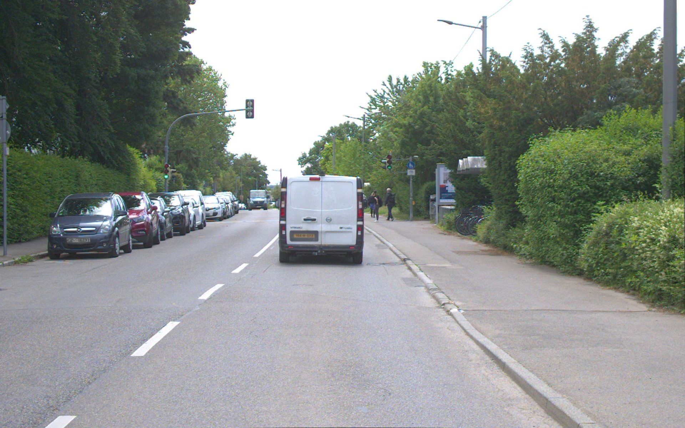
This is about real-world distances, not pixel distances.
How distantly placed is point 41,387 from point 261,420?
214cm

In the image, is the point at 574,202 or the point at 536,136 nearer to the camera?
the point at 574,202

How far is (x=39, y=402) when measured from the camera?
344 inches

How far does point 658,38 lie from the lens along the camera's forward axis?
32125 mm

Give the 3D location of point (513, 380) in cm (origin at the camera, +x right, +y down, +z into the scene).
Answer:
(145, 142, 1021)

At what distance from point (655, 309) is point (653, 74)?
1505 cm

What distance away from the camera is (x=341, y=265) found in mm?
26442

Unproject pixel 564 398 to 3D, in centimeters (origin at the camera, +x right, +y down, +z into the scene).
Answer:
(163, 136, 886)

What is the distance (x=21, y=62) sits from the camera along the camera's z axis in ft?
145

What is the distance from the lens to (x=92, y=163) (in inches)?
1863

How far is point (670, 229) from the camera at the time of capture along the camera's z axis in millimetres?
17075

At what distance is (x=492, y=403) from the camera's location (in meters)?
9.08

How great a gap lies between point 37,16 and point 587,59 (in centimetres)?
1908

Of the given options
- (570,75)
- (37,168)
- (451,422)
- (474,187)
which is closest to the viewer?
(451,422)

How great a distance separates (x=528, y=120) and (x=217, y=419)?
76.7 feet

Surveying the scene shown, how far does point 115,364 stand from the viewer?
35.6 ft

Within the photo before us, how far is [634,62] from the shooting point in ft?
101

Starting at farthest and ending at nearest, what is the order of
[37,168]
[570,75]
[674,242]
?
1. [37,168]
2. [570,75]
3. [674,242]

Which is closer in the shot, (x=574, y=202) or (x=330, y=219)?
(x=574, y=202)

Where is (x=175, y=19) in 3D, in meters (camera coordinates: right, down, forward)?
(-7.30, -8.39, 54.25)

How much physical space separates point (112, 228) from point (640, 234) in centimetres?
1523

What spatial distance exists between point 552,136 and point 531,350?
761 inches

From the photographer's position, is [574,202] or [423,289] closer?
[423,289]
